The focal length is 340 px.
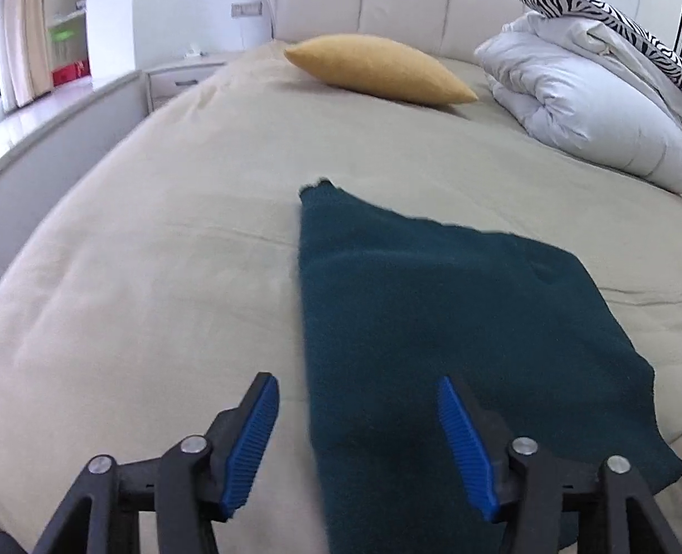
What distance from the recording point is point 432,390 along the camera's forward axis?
155 mm

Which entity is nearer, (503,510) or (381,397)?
(503,510)

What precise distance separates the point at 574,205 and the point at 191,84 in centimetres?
164.5

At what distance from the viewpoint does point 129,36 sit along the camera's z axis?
3.700 feet

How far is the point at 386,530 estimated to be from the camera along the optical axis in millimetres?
110

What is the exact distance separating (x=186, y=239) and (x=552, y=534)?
0.939ft

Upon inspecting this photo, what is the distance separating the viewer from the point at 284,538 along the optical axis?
12.0 centimetres

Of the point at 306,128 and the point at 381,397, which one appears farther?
the point at 306,128

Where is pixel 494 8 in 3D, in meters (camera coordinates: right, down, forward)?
(0.749, -1.373, 1.198)

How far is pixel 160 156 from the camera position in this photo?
1.223 ft

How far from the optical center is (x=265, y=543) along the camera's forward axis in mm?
117

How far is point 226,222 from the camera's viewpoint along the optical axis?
28.0 centimetres

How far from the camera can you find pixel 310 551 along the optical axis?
11.6 centimetres

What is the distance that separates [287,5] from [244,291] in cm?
174.8

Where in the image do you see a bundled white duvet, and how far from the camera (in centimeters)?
(590, 92), 48.5 centimeters

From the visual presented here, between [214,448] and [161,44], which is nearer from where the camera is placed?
[214,448]

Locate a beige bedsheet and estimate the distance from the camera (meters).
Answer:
[161, 249], 0.249 meters

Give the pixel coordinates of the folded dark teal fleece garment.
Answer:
[445,349]

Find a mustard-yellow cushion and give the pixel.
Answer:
[382, 68]

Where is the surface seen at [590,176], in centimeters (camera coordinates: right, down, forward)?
(47.5, -19.8, 50.8)

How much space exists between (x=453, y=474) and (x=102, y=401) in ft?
0.628
